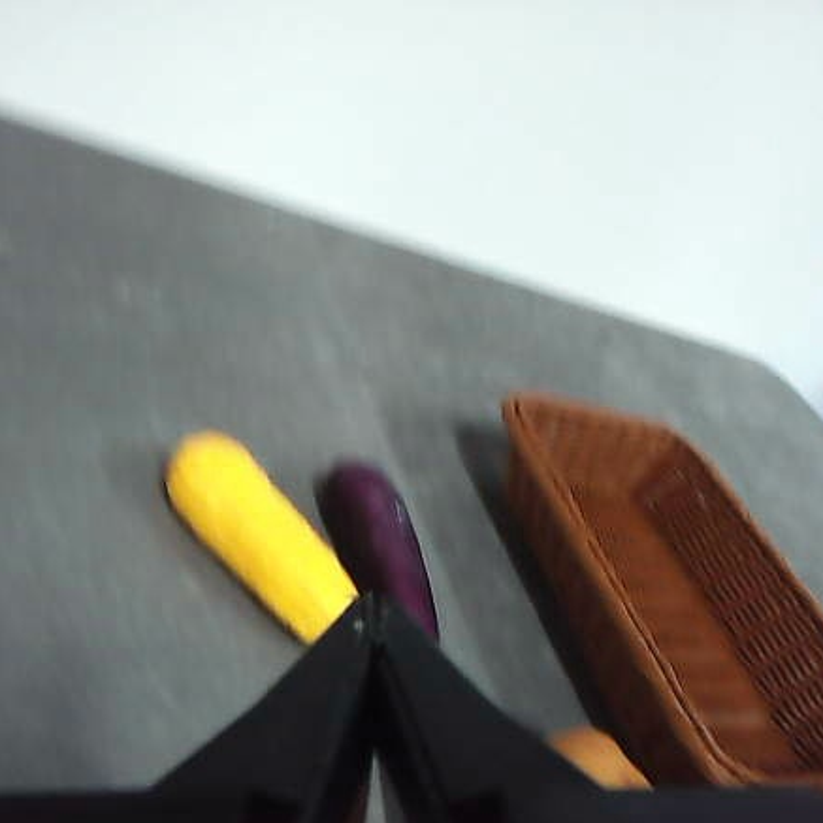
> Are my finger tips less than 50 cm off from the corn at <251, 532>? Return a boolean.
True
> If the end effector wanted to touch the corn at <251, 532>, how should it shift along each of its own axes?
5.7 cm to the left / 10.5 cm down / 25.1 cm forward
